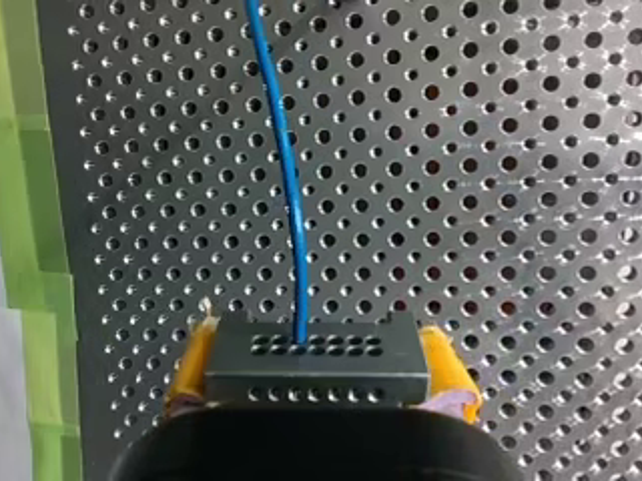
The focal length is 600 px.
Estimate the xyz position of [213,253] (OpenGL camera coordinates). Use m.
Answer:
(-0.066, -0.008, -0.371)

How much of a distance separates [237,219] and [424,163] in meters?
0.115

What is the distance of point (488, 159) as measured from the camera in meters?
0.330

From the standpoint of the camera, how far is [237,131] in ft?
1.166

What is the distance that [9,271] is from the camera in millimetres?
403

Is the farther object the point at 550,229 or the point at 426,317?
the point at 426,317

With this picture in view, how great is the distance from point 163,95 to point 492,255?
8.40 inches

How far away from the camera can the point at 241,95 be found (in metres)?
0.352

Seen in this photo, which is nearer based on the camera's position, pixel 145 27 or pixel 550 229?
pixel 550 229

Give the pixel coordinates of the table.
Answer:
(534, 201)

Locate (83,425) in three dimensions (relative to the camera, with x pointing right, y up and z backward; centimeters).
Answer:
(-16.4, -12.8, -41.1)

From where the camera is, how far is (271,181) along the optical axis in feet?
1.166

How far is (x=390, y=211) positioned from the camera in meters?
0.345

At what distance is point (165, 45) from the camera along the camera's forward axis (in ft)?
1.169

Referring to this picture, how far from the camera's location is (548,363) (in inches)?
13.40

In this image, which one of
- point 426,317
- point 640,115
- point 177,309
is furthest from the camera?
point 177,309

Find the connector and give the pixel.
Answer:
(315, 359)

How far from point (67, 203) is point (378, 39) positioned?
0.218m

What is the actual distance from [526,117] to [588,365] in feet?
0.461
